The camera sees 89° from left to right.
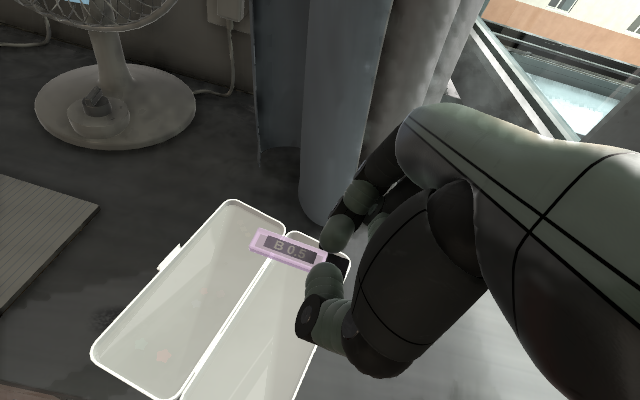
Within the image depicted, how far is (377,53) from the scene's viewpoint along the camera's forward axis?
285 millimetres

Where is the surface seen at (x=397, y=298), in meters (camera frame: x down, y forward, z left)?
(0.029, 0.096, -0.023)

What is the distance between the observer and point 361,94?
0.304 meters

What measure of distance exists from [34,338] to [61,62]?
1.538 ft

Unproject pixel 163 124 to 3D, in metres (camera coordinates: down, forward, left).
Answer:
(-0.109, 0.468, 0.226)

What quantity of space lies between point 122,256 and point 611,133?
45.5 cm

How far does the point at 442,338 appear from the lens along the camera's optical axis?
366 millimetres

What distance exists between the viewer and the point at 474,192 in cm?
8.4

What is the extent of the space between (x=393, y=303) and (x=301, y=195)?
1.094 feet

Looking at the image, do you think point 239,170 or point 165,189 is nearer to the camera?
point 165,189

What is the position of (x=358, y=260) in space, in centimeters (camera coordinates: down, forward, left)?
(7.6, 41.0, -4.9)

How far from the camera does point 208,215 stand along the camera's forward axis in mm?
405

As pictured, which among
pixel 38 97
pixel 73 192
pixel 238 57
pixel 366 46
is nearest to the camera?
pixel 366 46

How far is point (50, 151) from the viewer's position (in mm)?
416

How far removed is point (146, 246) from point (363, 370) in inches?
12.69

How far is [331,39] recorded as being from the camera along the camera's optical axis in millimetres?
269

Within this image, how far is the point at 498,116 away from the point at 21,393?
2.900 feet

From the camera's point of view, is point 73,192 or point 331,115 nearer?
point 331,115

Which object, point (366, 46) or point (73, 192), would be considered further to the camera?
point (73, 192)

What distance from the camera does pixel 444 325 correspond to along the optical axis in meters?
0.098

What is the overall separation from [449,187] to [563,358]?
0.047 metres

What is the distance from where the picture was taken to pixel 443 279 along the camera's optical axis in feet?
0.290

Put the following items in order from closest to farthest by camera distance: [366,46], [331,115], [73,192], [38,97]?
1. [366,46]
2. [331,115]
3. [73,192]
4. [38,97]
